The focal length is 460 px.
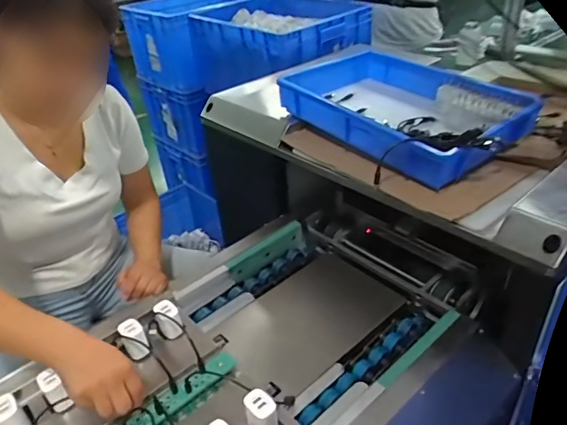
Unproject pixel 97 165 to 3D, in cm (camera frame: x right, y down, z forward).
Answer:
(-35.2, -8.9, 86.7)

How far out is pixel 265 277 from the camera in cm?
90.3

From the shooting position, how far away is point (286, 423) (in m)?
0.603

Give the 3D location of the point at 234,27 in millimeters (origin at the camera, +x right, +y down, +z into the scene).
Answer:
(-156, -585, 1455)

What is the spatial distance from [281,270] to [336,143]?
0.277 metres

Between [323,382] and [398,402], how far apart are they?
118mm

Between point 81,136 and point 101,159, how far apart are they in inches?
2.25

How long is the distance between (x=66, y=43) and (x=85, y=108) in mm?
157

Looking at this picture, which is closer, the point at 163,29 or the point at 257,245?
the point at 257,245

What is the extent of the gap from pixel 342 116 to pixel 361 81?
8.71 inches

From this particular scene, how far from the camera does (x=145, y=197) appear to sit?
0.992 meters

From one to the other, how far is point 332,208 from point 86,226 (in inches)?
20.25

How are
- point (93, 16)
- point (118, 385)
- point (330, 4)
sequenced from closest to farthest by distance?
point (118, 385)
point (93, 16)
point (330, 4)

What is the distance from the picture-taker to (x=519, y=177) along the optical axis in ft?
2.517

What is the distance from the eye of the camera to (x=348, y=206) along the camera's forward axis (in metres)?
0.998

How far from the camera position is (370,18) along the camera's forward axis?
4.902 ft

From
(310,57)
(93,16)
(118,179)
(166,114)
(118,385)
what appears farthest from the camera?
(166,114)

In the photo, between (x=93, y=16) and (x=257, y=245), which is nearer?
(x=93, y=16)

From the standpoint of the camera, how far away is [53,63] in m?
0.684

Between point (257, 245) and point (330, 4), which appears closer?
point (257, 245)

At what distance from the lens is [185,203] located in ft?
6.184

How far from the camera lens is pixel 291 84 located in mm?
930

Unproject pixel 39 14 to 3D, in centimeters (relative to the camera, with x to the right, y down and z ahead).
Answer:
(-33.3, -27.1, 62.6)
